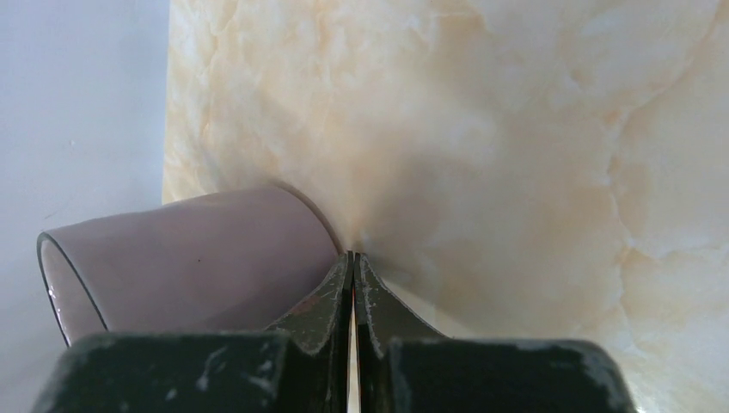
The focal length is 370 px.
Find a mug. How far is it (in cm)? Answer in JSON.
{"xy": [189, 258], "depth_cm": 11.8}
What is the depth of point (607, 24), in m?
0.080
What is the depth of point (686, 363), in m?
0.088
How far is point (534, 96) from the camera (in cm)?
9.3
